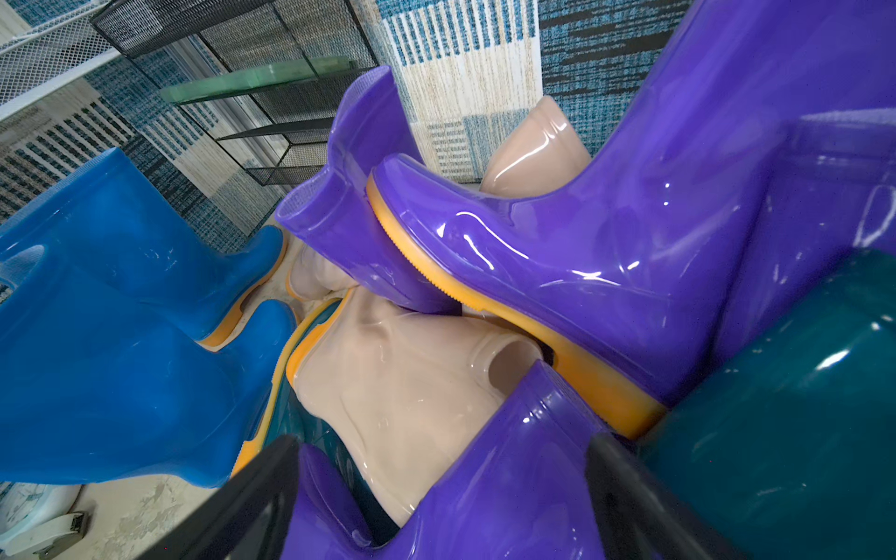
Input: Please give the horizontal and the vertical move that line up the jaws with the purple shaft at [813, 218]. (in mm) No need to be exact.
Output: Needs 150 millimetres to the right and 51 millimetres up to point at the purple shaft at [813, 218].
Input: Please give the horizontal and the vertical move that line up the jaws with the tall purple boot at [602, 263]. (in mm) No need to be exact.
Output: Needs 84 millimetres to the right and 19 millimetres up to point at the tall purple boot at [602, 263].
Input: how far do I still have to push forward to be even with the purple shaft at [813, 218]
(in mm) No need to be exact.
Output: 63 millimetres along the approach axis.
